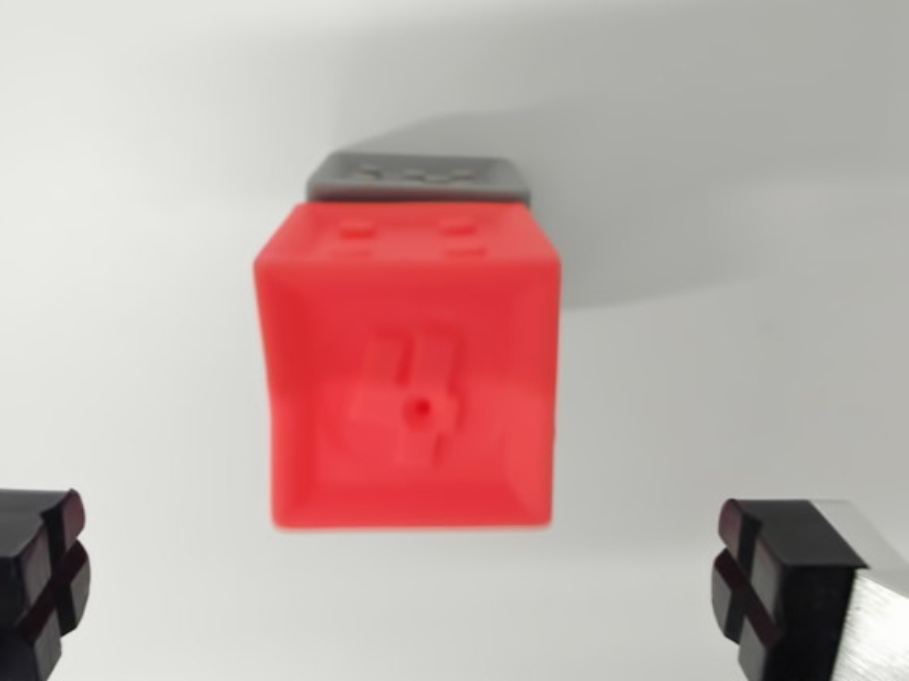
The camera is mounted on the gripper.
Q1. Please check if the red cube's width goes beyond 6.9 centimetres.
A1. no

